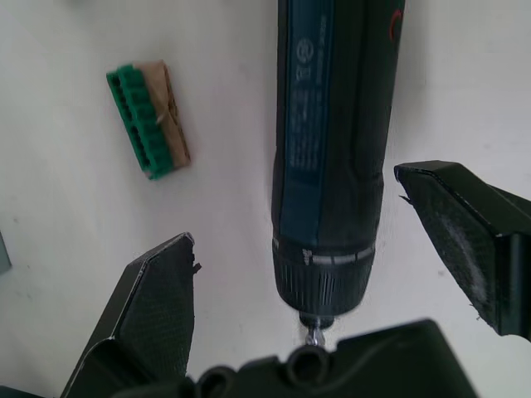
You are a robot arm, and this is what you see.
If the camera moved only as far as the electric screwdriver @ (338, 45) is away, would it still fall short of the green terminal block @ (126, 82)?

yes

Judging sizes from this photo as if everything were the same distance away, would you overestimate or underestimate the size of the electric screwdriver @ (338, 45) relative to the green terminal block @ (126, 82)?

overestimate

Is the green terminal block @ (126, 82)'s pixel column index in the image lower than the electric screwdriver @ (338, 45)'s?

yes

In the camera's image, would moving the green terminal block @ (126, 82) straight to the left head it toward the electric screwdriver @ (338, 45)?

no

